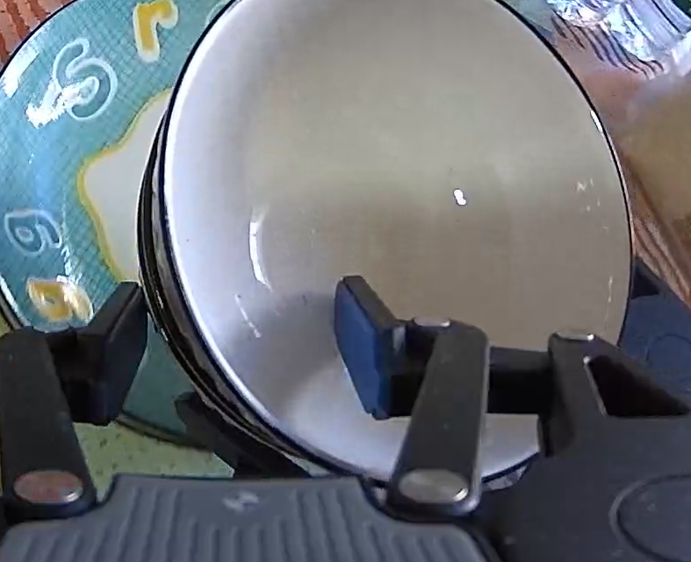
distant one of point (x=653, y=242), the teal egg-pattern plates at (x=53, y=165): point (x=653, y=242)
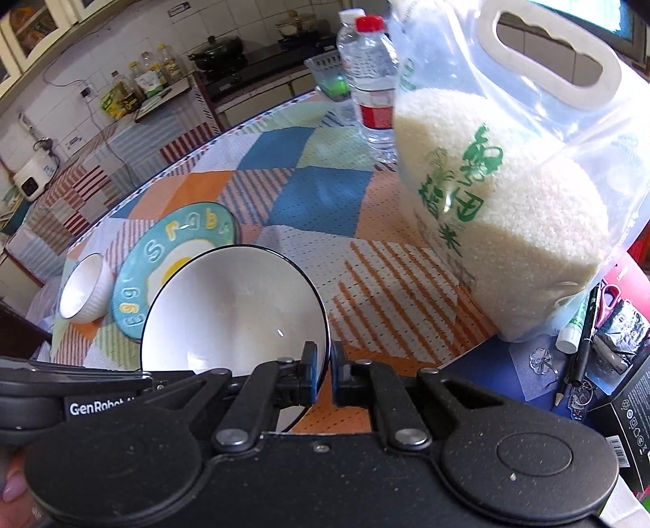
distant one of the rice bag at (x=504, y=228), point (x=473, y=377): point (x=473, y=377)
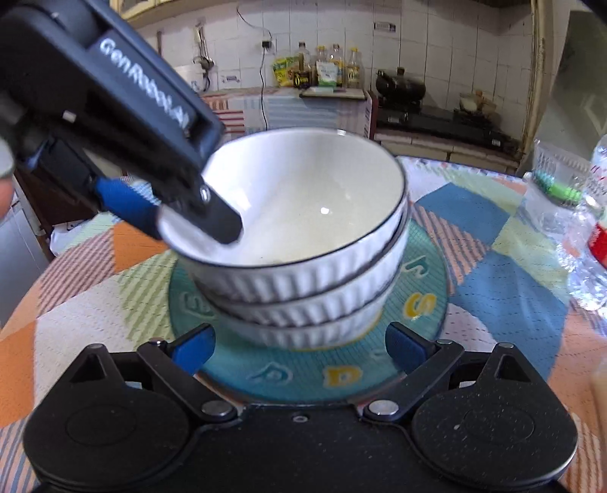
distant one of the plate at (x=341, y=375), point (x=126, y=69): the plate at (x=341, y=375)
